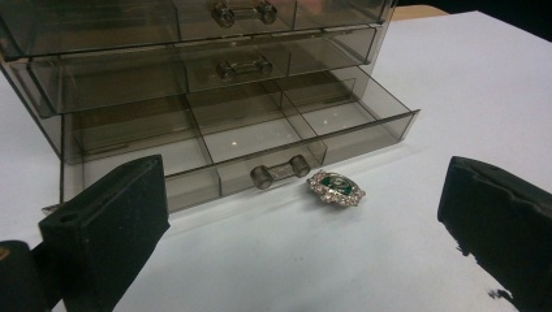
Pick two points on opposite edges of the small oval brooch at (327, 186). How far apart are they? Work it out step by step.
Actual size: about 3.7 cm
Edges: (308, 183), (364, 194)
Size in the image = sqrt((364 - 308)^2 + (194 - 183)^2) = 57 px
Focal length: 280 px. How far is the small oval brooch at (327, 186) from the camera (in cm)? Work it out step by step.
Depth = focal length * actual size / size in the image = 280 * 3.7 / 57 = 18.2 cm
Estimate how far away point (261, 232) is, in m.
0.162
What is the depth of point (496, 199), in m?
0.068
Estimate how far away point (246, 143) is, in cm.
20.8
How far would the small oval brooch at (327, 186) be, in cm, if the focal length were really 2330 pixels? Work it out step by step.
Depth = focal length * actual size / size in the image = 2330 * 3.7 / 57 = 151.2 cm
